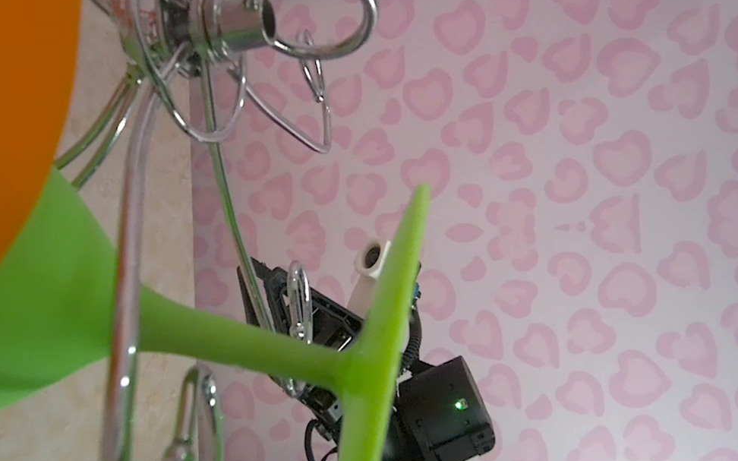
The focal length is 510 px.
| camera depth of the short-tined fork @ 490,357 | No short-tined fork visible |
